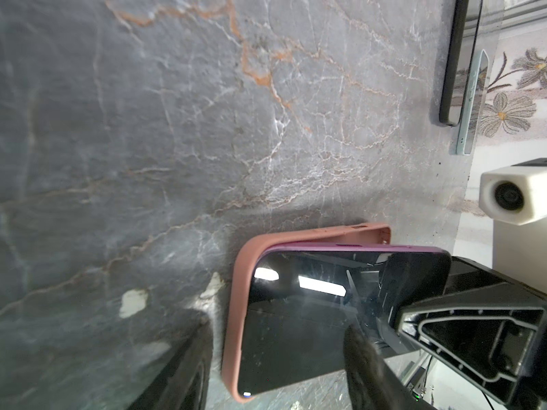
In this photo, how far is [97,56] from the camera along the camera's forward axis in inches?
2.41

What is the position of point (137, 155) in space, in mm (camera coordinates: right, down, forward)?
(-42, -14, 71)

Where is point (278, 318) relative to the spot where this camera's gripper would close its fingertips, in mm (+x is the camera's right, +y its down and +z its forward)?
(2, -1, 12)

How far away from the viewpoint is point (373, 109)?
165 millimetres

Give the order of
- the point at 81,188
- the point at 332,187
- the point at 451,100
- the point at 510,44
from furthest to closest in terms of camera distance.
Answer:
the point at 510,44 > the point at 451,100 > the point at 332,187 > the point at 81,188

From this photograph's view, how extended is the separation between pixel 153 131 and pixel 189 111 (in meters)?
0.01

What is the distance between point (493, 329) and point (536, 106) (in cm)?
65.6

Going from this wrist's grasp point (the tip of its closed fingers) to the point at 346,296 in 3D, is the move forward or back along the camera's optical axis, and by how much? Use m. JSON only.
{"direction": "forward", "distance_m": 0.031}

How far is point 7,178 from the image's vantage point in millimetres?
54

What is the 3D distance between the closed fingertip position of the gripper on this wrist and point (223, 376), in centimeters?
3.7

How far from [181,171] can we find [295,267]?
0.207ft

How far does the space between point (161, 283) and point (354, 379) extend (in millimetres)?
69

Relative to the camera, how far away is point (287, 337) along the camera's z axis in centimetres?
11.2

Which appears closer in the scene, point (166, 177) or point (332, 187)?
point (166, 177)

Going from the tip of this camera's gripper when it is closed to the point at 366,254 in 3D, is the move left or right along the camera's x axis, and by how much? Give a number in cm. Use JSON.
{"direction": "right", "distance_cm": 5.1}

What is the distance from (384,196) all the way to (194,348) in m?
0.19

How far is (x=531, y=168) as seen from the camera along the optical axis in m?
0.14

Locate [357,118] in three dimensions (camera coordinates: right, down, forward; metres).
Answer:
(0.056, -0.054, 0.153)

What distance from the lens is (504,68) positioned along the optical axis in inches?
21.75

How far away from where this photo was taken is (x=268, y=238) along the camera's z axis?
0.10 metres

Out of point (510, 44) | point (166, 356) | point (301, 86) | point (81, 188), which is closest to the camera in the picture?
point (81, 188)

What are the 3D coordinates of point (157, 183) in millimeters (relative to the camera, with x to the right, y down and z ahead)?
(-39, -7, 76)

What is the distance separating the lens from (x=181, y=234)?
0.278ft

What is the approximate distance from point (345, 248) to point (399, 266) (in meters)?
0.04

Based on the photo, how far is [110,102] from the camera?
0.212ft

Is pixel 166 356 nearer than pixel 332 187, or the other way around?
pixel 166 356

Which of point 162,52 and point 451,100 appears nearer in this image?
point 162,52
